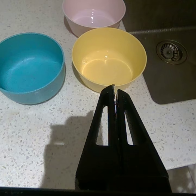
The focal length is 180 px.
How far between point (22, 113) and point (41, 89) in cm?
5.9

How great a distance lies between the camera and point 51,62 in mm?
311

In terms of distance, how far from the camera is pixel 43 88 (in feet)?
0.799

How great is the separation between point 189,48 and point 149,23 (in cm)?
17.7

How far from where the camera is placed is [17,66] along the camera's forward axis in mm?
306

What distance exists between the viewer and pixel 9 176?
23.1cm

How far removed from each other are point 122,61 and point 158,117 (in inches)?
4.79

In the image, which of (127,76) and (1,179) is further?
(127,76)

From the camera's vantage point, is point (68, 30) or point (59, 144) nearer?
point (59, 144)

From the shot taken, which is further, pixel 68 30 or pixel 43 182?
pixel 68 30

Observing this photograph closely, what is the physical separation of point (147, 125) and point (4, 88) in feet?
0.768

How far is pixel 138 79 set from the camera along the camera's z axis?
31.7 centimetres

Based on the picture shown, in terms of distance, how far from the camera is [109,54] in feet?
1.085

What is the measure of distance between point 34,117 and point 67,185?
109 mm

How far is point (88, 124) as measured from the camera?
0.273m

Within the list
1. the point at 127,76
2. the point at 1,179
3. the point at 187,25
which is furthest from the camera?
the point at 187,25

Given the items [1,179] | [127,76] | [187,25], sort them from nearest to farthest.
[1,179]
[127,76]
[187,25]

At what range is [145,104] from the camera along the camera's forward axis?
11.54 inches

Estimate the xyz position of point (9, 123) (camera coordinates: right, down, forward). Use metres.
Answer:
(-0.132, 0.039, 0.263)

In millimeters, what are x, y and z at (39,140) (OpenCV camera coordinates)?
(-84, 62, 255)

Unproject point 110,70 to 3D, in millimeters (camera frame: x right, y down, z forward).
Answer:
(22, -49, 321)

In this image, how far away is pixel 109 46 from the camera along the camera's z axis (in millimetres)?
327

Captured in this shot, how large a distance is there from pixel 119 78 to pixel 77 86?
75mm
